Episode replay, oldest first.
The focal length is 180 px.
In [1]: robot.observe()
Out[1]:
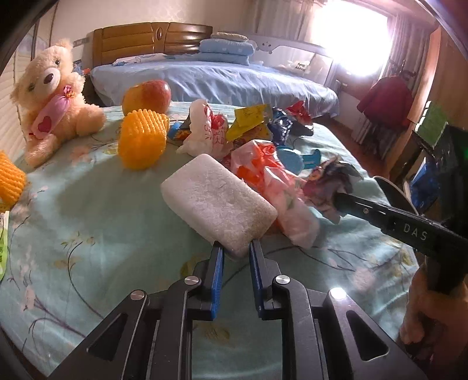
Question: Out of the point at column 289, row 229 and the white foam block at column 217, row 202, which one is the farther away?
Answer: the point at column 289, row 229

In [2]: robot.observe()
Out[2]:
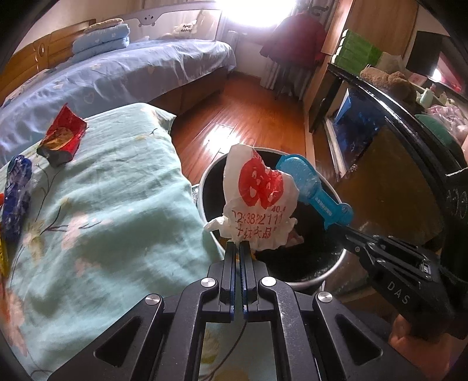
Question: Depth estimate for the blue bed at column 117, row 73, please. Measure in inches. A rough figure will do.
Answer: roughly 15 inches

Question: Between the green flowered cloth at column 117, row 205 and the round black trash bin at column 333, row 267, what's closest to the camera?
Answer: the green flowered cloth

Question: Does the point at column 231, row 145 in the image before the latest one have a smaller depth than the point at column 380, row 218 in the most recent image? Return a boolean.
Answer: true

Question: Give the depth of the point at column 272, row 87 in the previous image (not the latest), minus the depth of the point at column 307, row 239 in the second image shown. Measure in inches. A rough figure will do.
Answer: 16 inches

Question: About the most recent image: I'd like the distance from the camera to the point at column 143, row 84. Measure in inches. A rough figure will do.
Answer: roughly 21 inches

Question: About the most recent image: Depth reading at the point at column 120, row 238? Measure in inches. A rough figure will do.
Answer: roughly 5 inches

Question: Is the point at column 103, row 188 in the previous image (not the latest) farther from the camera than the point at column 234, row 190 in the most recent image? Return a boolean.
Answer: true

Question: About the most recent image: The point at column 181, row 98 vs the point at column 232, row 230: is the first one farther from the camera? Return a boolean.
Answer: true

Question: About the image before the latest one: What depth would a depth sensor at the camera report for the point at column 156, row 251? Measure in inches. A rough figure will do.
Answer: roughly 6 inches

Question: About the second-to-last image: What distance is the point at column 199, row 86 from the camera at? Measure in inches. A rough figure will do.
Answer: roughly 18 inches

